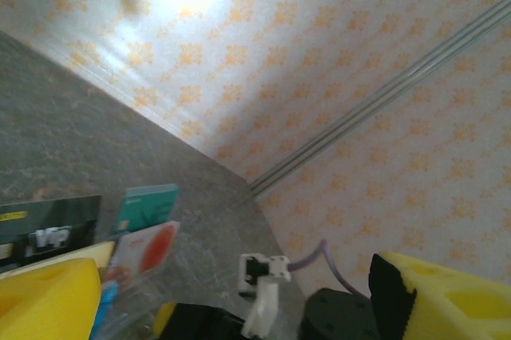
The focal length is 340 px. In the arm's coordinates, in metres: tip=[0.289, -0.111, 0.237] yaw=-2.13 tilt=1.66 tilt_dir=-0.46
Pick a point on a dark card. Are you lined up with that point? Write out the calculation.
Dark card: at (44, 232)
Spot straight below the gripper: below the image
Gap right in the image ~ -0.034 m
Gap up in the image ~ 0.111 m
Image right, in the arm's axes = (cos(yaw), sin(yaw)) = (cos(-2.13), sin(-2.13)) = (-0.531, -0.848)
Image up, in the arm's axes = (-sin(yaw), cos(yaw)) = (0.848, -0.531)
Move = gap right * image right + gap up * image up = -0.034 * (-0.531, -0.848) + 0.111 * (0.848, -0.531) = (0.112, -0.030) m
Target = tip + move = (0.289, -0.111) + (0.112, -0.030) = (0.401, -0.141) m
Length of the move = sqrt(0.112**2 + (-0.030)**2) = 0.116 m
Lined up (within 0.02 m)? 0.116 >= 0.02, so no
